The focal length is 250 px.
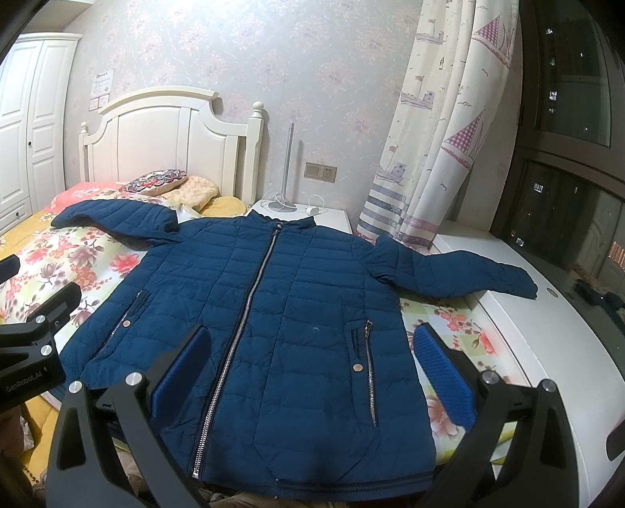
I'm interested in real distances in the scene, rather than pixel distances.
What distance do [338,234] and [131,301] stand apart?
520 millimetres

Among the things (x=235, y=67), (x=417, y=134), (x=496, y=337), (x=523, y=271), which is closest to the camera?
(x=496, y=337)

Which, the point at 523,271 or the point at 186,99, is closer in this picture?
the point at 523,271

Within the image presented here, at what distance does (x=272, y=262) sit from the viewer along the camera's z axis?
0.508 meters

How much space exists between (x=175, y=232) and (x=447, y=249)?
2.456ft

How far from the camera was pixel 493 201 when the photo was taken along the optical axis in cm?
84.0

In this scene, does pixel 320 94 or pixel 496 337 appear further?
pixel 320 94

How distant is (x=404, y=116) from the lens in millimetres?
931

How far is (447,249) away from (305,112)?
1026mm

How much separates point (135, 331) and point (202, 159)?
49.33 inches

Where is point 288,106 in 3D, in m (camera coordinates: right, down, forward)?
(-0.130, -0.806, 1.167)

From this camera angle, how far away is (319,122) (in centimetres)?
120.7

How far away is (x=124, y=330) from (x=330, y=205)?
127.9cm

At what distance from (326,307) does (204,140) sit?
1277 mm

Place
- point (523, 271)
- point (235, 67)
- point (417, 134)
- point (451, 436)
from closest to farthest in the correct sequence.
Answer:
point (451, 436) → point (523, 271) → point (417, 134) → point (235, 67)

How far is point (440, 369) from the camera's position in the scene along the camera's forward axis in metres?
0.081

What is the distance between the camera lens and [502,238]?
2.792ft

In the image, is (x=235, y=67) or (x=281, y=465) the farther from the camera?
(x=235, y=67)

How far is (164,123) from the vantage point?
3.757 ft

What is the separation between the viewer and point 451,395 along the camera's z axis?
0.069 meters

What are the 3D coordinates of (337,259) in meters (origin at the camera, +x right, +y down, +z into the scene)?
(0.055, 0.013, 0.541)

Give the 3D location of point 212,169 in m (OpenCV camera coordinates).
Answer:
(-0.580, -0.497, 1.297)

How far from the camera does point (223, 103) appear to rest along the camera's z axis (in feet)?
3.777
